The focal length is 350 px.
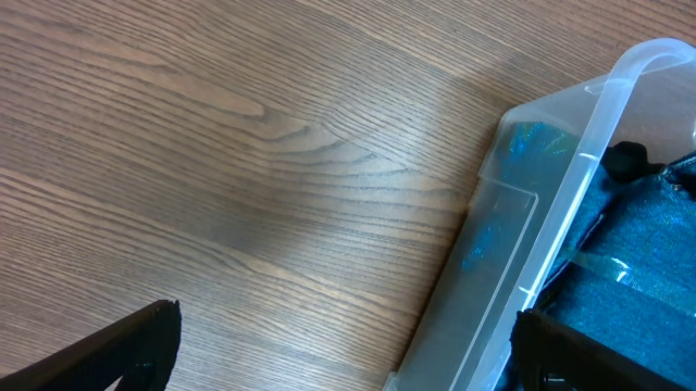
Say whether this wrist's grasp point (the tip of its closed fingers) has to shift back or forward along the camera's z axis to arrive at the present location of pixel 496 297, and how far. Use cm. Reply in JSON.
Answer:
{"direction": "forward", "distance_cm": 12.3}

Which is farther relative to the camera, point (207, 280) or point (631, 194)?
point (207, 280)

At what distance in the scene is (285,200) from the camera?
303 mm

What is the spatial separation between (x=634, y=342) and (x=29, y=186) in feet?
1.45

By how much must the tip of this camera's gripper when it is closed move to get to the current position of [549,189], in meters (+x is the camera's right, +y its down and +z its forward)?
(0.118, -0.038, 0.111)

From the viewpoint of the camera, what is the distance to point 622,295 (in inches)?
8.25

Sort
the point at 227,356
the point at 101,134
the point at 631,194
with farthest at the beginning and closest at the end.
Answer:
the point at 227,356 > the point at 101,134 > the point at 631,194

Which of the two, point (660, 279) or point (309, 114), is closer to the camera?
point (660, 279)

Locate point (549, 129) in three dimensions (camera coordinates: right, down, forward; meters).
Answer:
(0.138, -0.047, 0.243)

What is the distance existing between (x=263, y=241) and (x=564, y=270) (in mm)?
226

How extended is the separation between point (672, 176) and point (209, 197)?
316 millimetres

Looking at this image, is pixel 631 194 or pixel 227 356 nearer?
pixel 631 194

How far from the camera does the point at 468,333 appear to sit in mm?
238

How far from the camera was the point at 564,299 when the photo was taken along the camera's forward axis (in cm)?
21.5

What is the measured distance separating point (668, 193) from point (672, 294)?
65mm

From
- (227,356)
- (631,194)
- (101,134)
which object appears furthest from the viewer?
(227,356)

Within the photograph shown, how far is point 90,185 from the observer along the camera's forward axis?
11.07 inches

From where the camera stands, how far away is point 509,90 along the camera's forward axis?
31.4 cm

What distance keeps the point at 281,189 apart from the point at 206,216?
6.7 cm

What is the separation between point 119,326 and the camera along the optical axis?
0.243ft

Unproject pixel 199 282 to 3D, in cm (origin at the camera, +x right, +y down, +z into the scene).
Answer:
(-13.0, 7.4, 30.4)

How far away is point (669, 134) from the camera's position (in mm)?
258

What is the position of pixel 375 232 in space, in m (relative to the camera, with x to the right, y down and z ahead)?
(0.023, 0.032, 0.317)

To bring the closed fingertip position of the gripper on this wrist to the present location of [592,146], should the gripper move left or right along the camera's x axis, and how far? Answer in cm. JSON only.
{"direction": "right", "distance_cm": 12.9}

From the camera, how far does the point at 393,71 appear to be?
299 millimetres

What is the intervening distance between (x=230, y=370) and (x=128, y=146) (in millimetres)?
214

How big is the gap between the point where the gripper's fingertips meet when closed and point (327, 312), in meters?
0.24
